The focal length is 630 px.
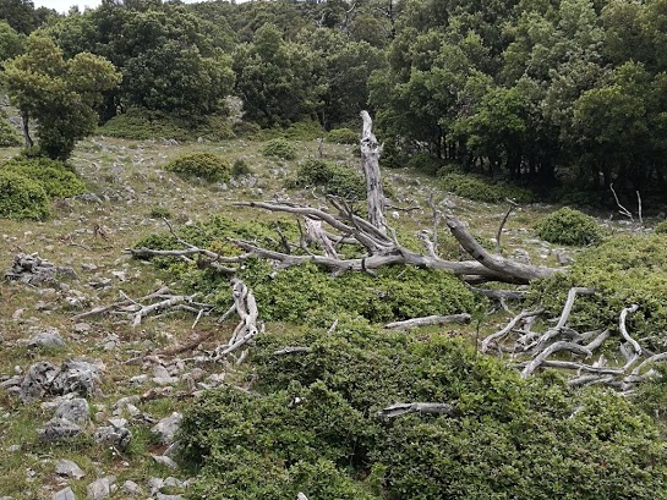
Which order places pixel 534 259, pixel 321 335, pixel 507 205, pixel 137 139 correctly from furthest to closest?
pixel 137 139
pixel 507 205
pixel 534 259
pixel 321 335

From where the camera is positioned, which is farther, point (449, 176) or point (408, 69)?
point (408, 69)

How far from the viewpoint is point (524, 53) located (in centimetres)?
2802

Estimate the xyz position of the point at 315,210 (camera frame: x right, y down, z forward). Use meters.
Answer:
(-0.39, -0.78, 12.76)

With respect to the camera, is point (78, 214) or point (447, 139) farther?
point (447, 139)

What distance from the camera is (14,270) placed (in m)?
9.91

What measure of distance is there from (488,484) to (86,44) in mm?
36527

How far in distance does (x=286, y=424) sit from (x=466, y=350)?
7.41ft

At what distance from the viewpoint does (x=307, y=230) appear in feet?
43.5

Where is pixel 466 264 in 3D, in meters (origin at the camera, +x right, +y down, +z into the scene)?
(2.43, 0.28, 12.00)

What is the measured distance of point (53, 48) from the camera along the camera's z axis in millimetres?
19426

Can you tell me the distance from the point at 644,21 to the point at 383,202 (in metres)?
9.94

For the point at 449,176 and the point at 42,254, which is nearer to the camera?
the point at 42,254

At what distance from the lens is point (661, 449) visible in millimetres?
5614

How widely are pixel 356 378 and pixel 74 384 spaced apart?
2889mm

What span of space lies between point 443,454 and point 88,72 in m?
18.1

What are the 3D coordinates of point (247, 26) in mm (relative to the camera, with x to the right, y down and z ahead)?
(-9413, -24234, 69123)

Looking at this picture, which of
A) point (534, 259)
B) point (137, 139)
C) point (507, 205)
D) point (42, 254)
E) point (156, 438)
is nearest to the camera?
point (156, 438)

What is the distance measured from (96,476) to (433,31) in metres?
32.7

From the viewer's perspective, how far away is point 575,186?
86.7ft

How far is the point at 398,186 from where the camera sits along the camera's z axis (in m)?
26.3

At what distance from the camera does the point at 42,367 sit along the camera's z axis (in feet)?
20.7

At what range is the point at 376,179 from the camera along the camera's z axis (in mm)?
14638
